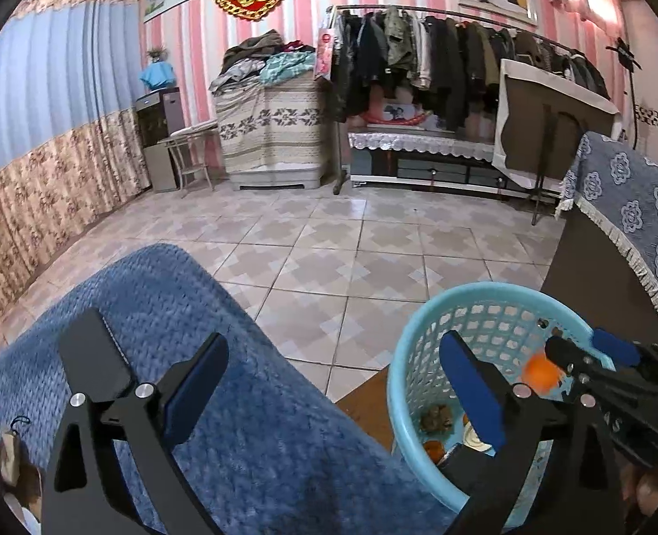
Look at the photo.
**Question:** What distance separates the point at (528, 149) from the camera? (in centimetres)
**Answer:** About 122 centimetres from the camera.

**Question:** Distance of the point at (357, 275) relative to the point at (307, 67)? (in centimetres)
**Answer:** Roughly 135 centimetres in a straight line.

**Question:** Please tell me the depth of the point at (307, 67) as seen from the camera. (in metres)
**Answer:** I'd say 1.37 metres.

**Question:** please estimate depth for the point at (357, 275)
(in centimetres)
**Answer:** It's roughly 109 centimetres from the lens.

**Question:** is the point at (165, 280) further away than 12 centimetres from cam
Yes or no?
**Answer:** yes

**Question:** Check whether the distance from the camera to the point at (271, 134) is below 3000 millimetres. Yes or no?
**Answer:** yes

